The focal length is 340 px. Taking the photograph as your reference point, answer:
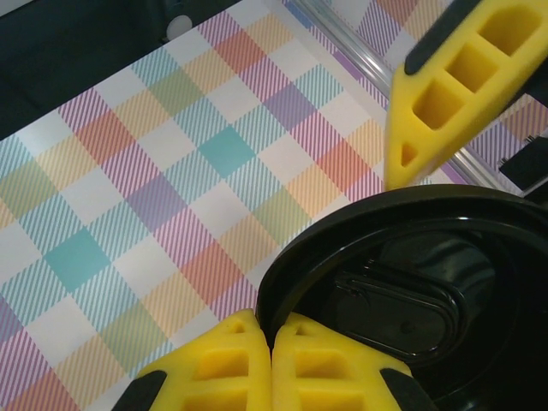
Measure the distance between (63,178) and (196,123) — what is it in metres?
0.27

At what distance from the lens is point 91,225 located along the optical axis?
0.61 m

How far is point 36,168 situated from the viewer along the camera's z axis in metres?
0.62

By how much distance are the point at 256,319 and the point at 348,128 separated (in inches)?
27.47

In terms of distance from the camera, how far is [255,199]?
666 millimetres

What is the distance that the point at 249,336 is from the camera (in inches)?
3.04

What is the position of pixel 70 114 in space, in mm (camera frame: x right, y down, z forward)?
(-391, -182, 656)

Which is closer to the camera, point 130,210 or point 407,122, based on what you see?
point 407,122

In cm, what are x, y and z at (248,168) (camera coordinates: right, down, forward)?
(-4.1, -7.7, 67.7)

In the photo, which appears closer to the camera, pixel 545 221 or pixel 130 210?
pixel 545 221

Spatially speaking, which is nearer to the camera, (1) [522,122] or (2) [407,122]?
(2) [407,122]

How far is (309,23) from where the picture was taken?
77.4 centimetres

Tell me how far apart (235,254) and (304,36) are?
517 millimetres

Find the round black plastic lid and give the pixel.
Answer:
(402, 291)

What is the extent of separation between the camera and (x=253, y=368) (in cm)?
6.6

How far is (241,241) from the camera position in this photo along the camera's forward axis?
25.40 inches

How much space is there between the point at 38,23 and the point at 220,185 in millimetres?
1714

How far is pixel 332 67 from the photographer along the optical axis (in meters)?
0.76
